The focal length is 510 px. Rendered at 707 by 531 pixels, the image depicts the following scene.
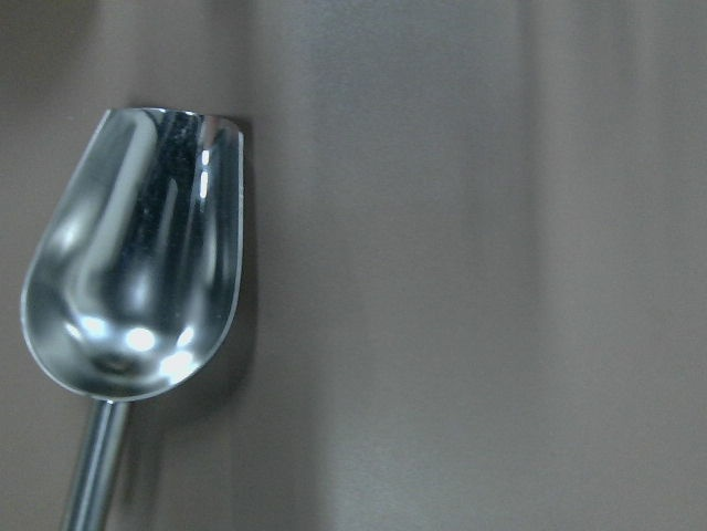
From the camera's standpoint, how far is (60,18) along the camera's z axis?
0.899 feet

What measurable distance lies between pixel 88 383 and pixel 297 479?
11.5cm

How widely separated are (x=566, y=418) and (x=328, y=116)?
0.201 meters

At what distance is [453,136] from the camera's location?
268 mm

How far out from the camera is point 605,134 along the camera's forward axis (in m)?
0.266

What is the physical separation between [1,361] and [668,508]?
0.363 meters

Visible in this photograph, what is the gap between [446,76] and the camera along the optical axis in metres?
0.268

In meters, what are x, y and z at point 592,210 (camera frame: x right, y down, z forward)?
(0.124, -0.028, 0.266)

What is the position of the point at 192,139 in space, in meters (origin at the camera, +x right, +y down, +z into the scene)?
(-0.080, -0.061, 0.253)

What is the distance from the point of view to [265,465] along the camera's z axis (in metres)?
0.270

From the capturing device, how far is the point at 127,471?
0.272 m

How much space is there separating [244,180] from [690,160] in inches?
9.19

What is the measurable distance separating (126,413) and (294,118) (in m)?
0.167

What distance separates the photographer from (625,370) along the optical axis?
0.266 m

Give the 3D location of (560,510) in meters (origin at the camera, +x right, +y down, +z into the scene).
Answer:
(0.108, 0.129, 0.266)

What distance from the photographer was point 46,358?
229 millimetres

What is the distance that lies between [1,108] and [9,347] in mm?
129

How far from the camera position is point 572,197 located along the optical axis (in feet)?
0.874
